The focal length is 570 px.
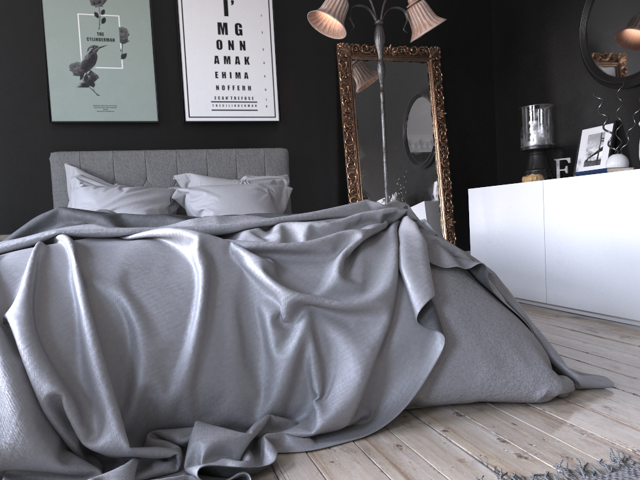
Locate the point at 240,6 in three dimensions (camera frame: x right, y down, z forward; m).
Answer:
(-0.64, -1.89, 4.63)

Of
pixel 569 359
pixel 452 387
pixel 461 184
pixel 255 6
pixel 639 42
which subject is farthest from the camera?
pixel 461 184

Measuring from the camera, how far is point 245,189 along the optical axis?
407 centimetres

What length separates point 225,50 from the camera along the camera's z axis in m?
4.60

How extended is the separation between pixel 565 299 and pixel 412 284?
2.12 meters

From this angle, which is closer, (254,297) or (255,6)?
(254,297)

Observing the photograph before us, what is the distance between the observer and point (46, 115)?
14.0 ft

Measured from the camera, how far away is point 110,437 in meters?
1.55

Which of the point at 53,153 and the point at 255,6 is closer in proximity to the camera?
the point at 53,153

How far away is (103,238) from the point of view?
7.14 feet

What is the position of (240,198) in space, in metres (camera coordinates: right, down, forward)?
(-0.55, -0.29, 3.97)

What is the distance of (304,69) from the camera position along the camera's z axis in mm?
4849

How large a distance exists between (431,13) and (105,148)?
8.85ft

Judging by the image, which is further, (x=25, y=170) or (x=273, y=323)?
(x=25, y=170)

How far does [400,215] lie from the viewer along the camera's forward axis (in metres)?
2.39

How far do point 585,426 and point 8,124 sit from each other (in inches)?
165

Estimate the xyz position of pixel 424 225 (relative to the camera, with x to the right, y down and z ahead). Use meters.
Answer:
(0.45, -0.06, 2.46)

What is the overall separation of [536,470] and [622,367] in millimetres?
1168

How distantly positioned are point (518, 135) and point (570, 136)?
2.16 ft

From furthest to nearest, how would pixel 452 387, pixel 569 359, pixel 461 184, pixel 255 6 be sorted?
pixel 461 184
pixel 255 6
pixel 569 359
pixel 452 387

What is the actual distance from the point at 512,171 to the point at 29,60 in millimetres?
4083

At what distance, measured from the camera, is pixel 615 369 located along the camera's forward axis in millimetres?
2426

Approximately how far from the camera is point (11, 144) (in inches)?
165
